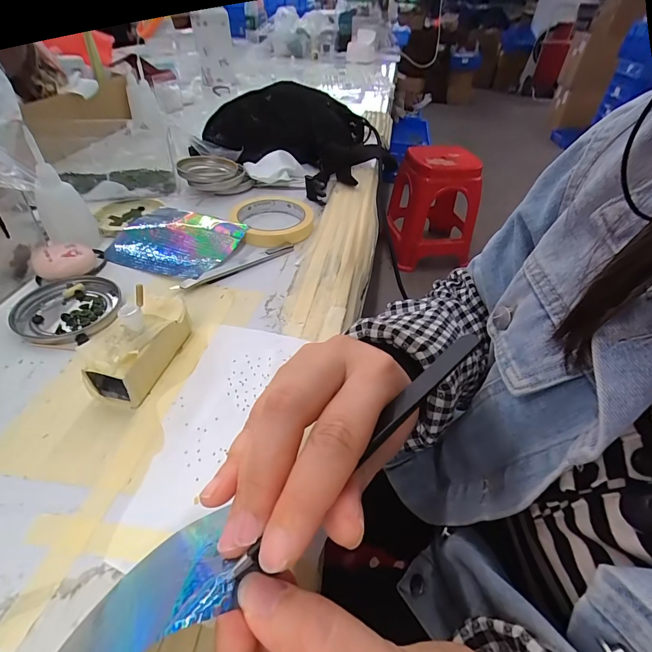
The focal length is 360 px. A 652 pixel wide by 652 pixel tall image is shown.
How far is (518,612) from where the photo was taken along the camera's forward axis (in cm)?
18.8

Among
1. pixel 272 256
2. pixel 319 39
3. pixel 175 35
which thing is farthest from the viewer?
pixel 319 39

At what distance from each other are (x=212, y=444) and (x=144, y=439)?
4.3cm

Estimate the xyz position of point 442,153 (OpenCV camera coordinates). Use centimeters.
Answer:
(53.0, -78.6, 165.3)

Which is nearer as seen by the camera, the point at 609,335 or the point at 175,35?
the point at 609,335

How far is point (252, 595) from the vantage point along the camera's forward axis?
0.398 ft

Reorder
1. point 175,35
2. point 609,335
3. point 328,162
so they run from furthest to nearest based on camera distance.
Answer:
point 175,35, point 328,162, point 609,335

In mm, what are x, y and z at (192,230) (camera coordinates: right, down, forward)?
(-146, -105, 399)

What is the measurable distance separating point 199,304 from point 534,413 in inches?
10.63

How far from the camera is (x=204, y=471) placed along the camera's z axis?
21.5cm

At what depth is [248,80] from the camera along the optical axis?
113.4cm

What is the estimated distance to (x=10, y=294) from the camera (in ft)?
1.058

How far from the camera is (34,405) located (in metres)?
0.243

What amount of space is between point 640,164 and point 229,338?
28.2 cm

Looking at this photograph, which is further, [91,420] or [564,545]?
[91,420]

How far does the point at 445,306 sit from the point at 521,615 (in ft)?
0.686

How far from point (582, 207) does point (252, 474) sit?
0.228 metres

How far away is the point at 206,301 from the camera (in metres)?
0.327

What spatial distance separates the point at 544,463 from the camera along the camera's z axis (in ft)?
0.692

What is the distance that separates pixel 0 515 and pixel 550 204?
376 millimetres

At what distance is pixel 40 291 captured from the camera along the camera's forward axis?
0.321 metres

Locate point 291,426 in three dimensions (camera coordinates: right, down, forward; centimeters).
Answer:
(-1.2, 3.6, 13.1)

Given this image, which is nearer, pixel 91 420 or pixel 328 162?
pixel 91 420
